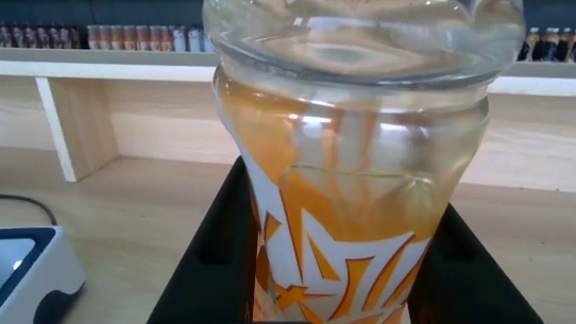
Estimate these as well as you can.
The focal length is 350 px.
The spot at pixel (134, 32) — depth? -> Approximately 190.7 cm
How long would a straight line from the spot at pixel (532, 105) to the spot at pixel (134, 32) be? -> Approximately 196.9 cm
Is the spot at pixel (532, 105) nearer the camera than the spot at pixel (190, 19), or is it the reverse? -> The spot at pixel (532, 105)
What is the depth value of the spot at pixel (210, 132)? -> Approximately 51.0 cm
